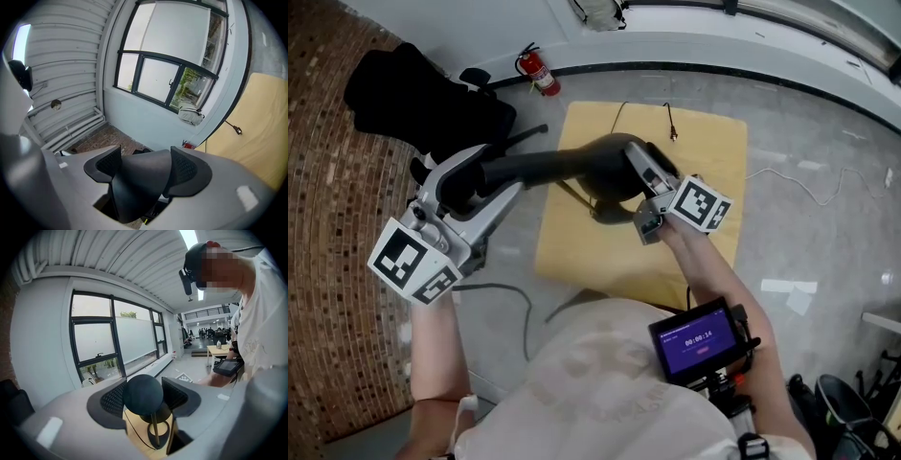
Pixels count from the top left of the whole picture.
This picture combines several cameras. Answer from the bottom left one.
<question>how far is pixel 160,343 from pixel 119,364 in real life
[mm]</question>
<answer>2180 millimeters.</answer>
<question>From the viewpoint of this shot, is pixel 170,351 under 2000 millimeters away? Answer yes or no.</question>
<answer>No.</answer>
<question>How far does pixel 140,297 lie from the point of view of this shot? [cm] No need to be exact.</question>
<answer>184 centimeters.</answer>
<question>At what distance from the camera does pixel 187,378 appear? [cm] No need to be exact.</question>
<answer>27 centimeters.</answer>
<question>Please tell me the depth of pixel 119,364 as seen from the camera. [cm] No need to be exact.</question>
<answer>153 centimeters.</answer>
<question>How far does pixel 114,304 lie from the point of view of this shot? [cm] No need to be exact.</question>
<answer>147 centimeters.</answer>
